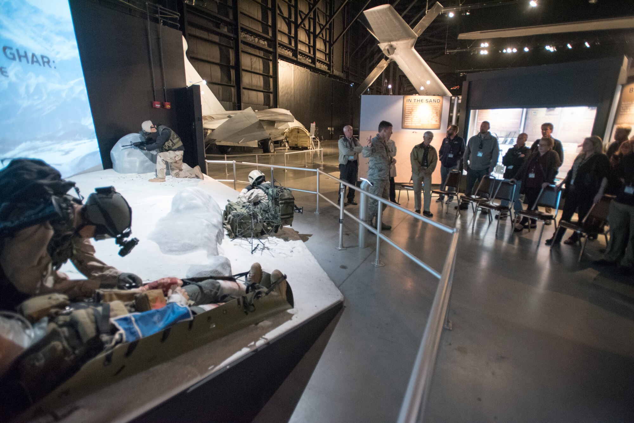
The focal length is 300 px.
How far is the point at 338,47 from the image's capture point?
27422 millimetres

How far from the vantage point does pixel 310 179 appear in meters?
9.67

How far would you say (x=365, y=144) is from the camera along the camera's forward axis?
823 cm

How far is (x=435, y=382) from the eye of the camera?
6.62 feet

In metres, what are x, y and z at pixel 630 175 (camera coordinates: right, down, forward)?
(3.45, -0.40, 3.29)

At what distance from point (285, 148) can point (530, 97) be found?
1497 cm

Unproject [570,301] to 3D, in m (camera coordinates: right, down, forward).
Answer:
(2.49, 0.88, 2.94)

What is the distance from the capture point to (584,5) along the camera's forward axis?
23.1ft

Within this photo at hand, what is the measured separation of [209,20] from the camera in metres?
14.9

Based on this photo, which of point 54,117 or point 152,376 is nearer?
point 152,376

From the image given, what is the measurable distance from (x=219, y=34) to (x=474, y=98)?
45.2ft

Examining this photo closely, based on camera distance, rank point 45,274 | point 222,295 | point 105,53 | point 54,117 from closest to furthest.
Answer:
point 45,274
point 222,295
point 54,117
point 105,53

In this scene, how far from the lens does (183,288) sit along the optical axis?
2178 millimetres

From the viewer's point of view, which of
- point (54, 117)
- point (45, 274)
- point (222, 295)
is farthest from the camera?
point (54, 117)

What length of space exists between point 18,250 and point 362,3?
3055 centimetres

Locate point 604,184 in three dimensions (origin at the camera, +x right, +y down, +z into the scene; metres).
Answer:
(3.70, -0.35, 3.84)

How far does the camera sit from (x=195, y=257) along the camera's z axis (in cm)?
327

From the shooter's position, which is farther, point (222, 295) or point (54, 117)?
point (54, 117)

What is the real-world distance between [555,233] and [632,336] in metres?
2.10

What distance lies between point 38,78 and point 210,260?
3936 mm

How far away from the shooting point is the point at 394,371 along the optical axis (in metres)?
2.11

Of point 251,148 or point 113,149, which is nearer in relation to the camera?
point 113,149

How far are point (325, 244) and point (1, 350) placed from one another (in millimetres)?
3360
